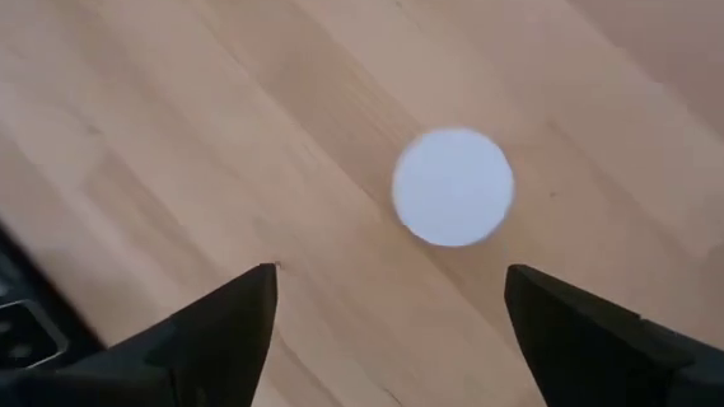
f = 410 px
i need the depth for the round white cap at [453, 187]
15.4 centimetres
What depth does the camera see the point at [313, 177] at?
23.4 centimetres
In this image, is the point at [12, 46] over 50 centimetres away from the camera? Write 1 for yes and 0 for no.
0
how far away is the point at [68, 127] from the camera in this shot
26.2 centimetres
